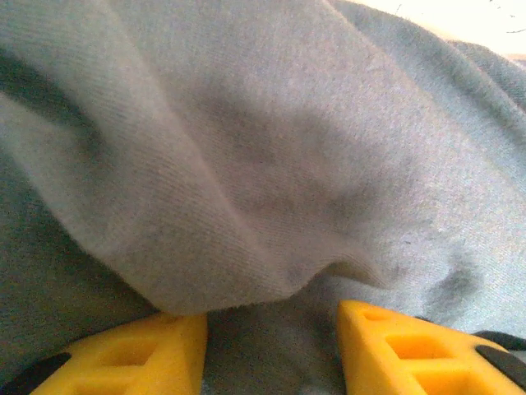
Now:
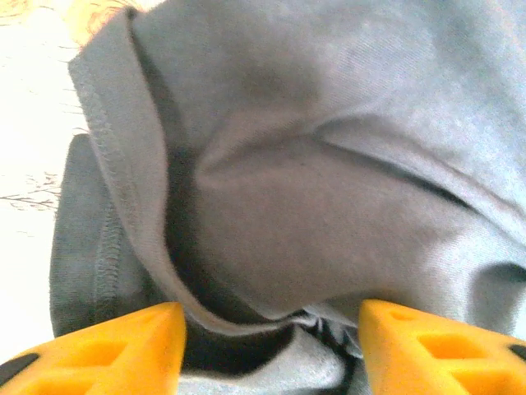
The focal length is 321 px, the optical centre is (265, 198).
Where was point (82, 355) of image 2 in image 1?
on the gripper
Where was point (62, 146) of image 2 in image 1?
out of view
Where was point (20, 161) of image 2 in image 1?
out of view
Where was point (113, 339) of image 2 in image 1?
on the gripper
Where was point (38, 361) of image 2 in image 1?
on the gripper
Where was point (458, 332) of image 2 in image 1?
on the gripper
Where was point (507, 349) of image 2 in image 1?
on the gripper
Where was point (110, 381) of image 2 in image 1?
on the gripper
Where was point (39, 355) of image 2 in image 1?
on the gripper
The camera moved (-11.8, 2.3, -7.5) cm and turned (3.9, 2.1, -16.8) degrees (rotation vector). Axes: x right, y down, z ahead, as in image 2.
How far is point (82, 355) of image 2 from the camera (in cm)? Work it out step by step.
In image 1: it moves with the camera, so can't triangulate
Depth by eye: about 6.9 cm
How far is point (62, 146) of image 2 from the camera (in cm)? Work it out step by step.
In image 1: out of view, so can't triangulate
Depth by eye: about 11.4 cm
